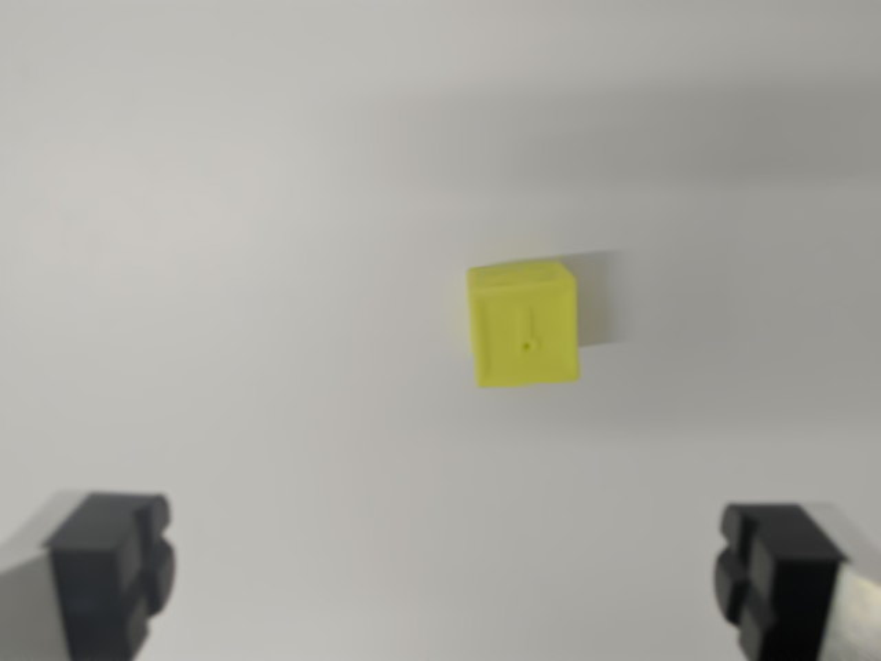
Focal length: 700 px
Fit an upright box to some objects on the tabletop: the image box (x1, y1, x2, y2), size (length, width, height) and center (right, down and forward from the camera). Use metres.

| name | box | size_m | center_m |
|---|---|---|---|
| yellow cube | [468, 262, 580, 387] | [0.057, 0.055, 0.049] | [0.043, -0.006, 0.380] |

